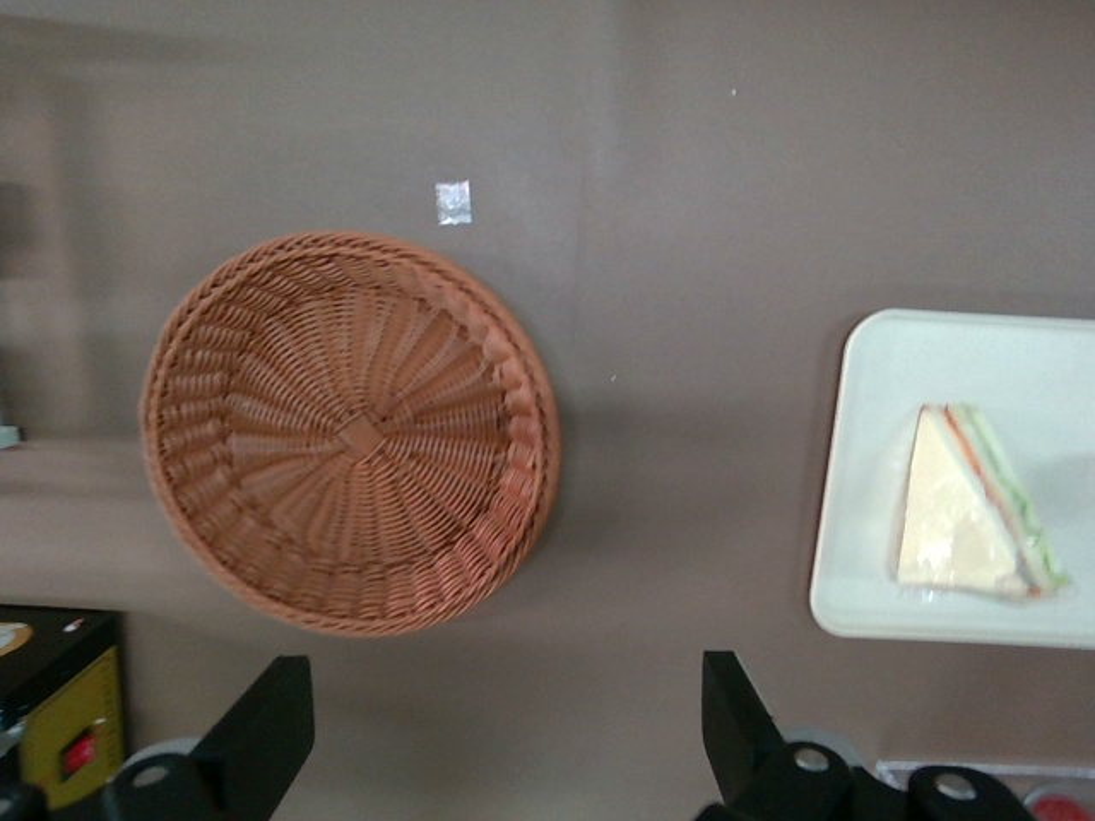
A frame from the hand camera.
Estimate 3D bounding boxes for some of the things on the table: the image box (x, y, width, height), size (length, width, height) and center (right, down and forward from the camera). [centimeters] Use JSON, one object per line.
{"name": "brown wicker basket", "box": [142, 233, 417, 402], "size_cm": [28.2, 28.0, 5.9], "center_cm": [-13.8, 1.9, 49.1]}

